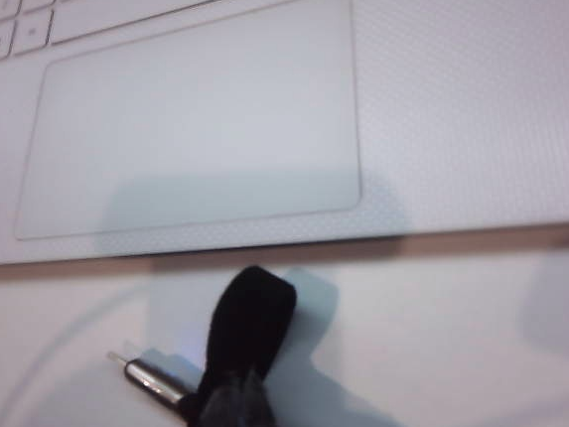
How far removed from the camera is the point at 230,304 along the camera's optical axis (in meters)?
0.11

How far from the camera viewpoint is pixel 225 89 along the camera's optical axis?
13.4cm

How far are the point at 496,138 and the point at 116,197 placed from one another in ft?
0.35

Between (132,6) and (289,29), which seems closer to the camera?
(289,29)

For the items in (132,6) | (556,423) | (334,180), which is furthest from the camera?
(132,6)

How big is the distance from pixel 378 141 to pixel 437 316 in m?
0.04

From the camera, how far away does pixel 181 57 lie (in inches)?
5.65

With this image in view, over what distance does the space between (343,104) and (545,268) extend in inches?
2.42

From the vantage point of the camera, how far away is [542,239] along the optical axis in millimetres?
101

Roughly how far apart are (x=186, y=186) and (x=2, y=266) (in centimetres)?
7.1

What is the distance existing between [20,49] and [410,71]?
0.484ft

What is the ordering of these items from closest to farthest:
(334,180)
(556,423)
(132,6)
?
1. (556,423)
2. (334,180)
3. (132,6)

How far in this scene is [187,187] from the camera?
0.13 m

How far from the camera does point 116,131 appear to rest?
144 mm

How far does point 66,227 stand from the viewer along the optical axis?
0.14 metres

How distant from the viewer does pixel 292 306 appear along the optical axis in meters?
0.11

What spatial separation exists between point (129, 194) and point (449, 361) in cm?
9.8

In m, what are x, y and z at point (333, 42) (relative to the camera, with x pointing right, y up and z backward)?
(0.014, 0.048, -0.126)

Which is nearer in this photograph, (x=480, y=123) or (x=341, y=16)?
(x=480, y=123)

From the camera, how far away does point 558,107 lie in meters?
0.10

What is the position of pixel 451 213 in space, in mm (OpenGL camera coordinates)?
(38, 0, -103)

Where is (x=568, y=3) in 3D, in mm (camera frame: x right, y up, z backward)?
(67, 50, -107)
